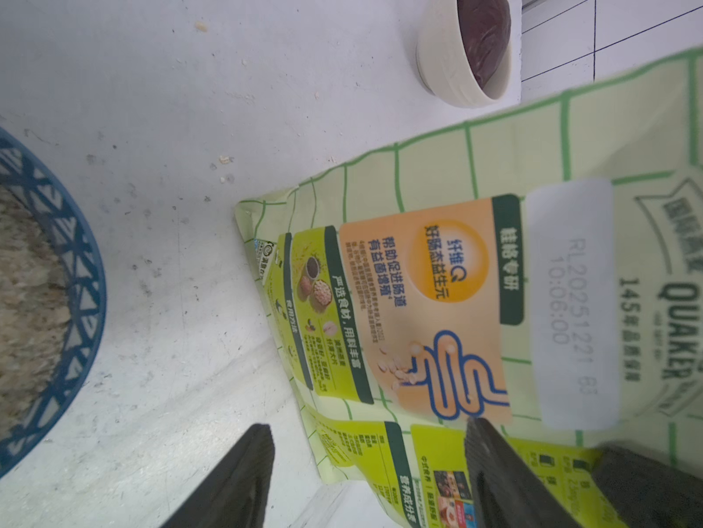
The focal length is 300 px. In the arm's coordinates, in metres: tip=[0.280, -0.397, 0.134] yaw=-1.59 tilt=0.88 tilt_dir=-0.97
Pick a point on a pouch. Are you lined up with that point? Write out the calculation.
Pouch: pixel (423, 297)
Where the gripper would land if it went straight down: (354, 431)
Offset right in the picture ≈ 0.019 m
Offset up in the picture ≈ 0.040 m
Picture right, in the arm's axes = (cos(yaw), sin(yaw)) = (cos(-1.59), sin(-1.59)) = (-0.019, -1.000)
Picture up, in the arm's axes = (-sin(yaw), cos(yaw)) = (1.000, -0.019)
Move = offset right × picture right + offset up × picture up = 0.019 × (-0.019, -1.000) + 0.040 × (1.000, -0.019) = (0.040, -0.020) m
Target = tip + move = (0.280, -0.397) + (0.040, -0.020) = (0.320, -0.417) m
Distance to move = √(0.040² + (-0.020)²) = 0.045 m
Lined up (within 0.02 m)? 0.045 ≥ 0.02, so no
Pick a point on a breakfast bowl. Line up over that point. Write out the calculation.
Breakfast bowl: pixel (76, 255)
Where the gripper would land if it went straight down: (354, 431)
Offset right in the picture ≈ -0.063 m
Offset up in the picture ≈ 0.054 m
Picture right, in the arm's axes = (cos(yaw), sin(yaw)) = (cos(-1.59), sin(-1.59)) = (-0.019, -1.000)
Picture up, in the arm's axes = (-sin(yaw), cos(yaw)) = (1.000, -0.019)
Move = offset right × picture right + offset up × picture up = -0.063 × (-0.019, -1.000) + 0.054 × (1.000, -0.019) = (0.055, 0.062) m
Target = tip + move = (0.280, -0.397) + (0.055, 0.062) = (0.335, -0.335) m
Distance to move = √(0.055² + 0.062²) = 0.083 m
Lined up before the move (within 0.02 m)? 0.083 ≥ 0.02, so no
